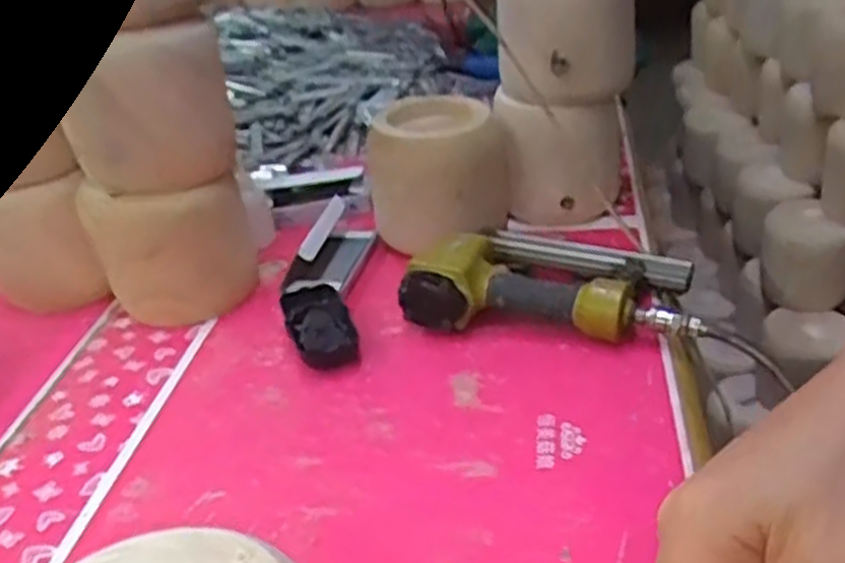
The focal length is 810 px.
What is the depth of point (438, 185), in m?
0.749
